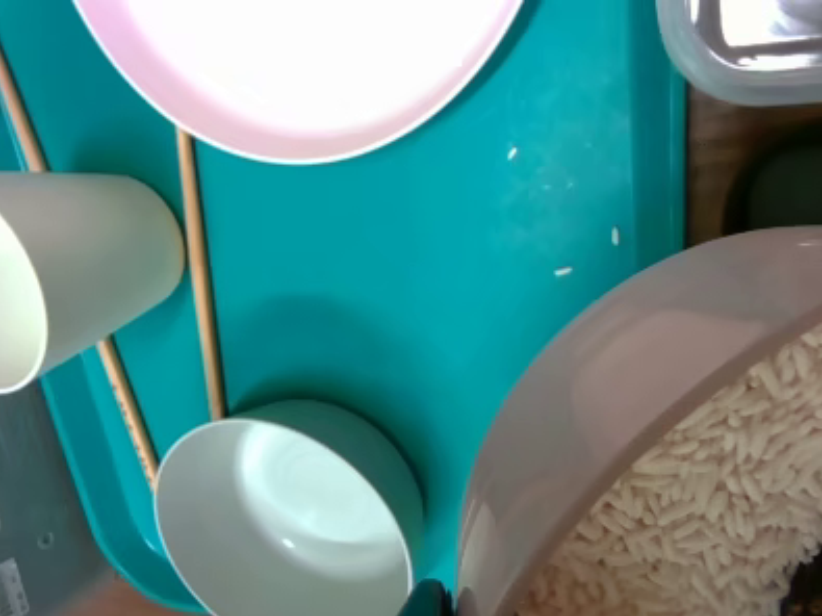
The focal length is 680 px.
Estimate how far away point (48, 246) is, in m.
0.219
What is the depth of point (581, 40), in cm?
21.5
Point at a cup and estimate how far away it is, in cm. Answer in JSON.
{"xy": [26, 259], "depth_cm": 21.1}
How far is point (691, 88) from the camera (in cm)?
20.7
